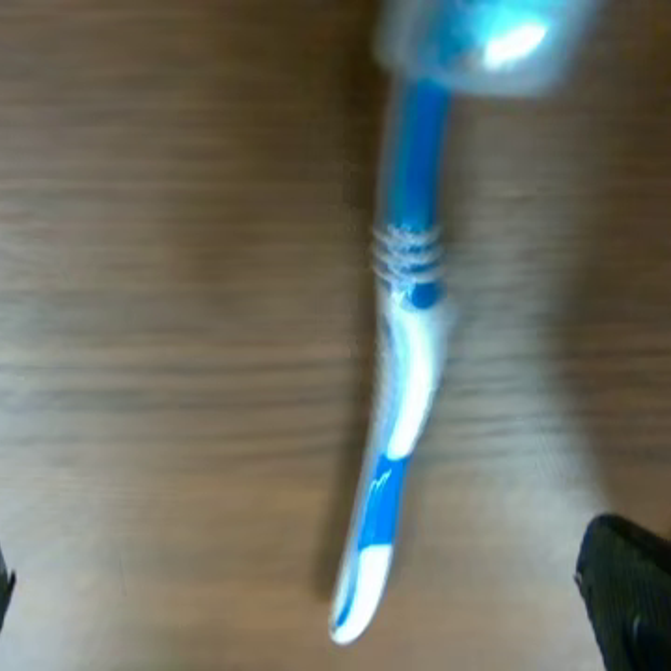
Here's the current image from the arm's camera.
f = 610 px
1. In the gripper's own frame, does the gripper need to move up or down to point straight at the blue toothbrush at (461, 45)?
up
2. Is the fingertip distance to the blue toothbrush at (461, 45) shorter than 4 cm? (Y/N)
N
